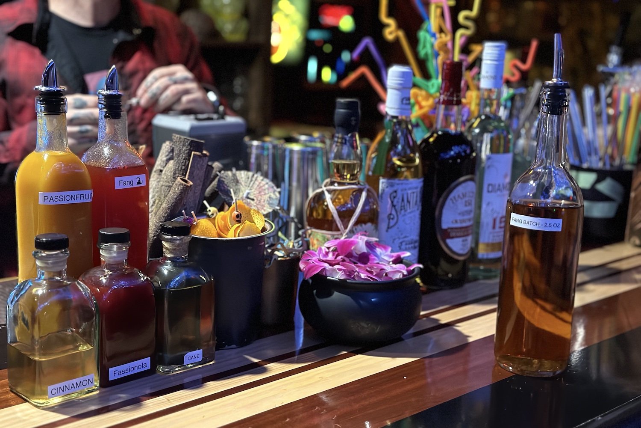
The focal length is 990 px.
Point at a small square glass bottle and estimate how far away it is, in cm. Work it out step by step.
Location: (51, 330)
Endpoints: (51, 233), (52, 403)
Size in the image = √((52 - 51)² + (403 - 233)²) = 170 px
Physical size ≈ 15.9 cm
Distance = focal length × physical size / size in the image = 990 × 15.9 / 170 = 92.6 cm
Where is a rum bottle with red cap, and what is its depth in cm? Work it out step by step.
Location: (447, 190)
Endpoints: (443, 288), (451, 61)
Size in the image = √((451 - 443)² + (288 - 61)²) = 227 px
Physical size ≈ 30.0 cm
Distance = focal length × physical size / size in the image = 990 × 30.0 / 227 = 130.8 cm
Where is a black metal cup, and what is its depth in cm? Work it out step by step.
Location: (234, 283)
Endpoints: (230, 238), (239, 346)
Size in the image = √((239 - 230)² + (346 - 238)²) = 108 px
Physical size ≈ 11.6 cm
Distance = focal length × physical size / size in the image = 990 × 11.6 / 108 = 106.3 cm
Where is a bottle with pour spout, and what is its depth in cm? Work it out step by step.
Location: (540, 249)
Endpoints: (530, 375), (558, 34)
Size in the image = √((558 - 530)² + (375 - 34)²) = 342 px
Physical size ≈ 36.0 cm
Distance = focal length × physical size / size in the image = 990 × 36.0 / 342 = 104.2 cm
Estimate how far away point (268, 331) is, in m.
1.15
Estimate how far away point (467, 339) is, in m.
1.15
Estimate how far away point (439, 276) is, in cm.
132.5
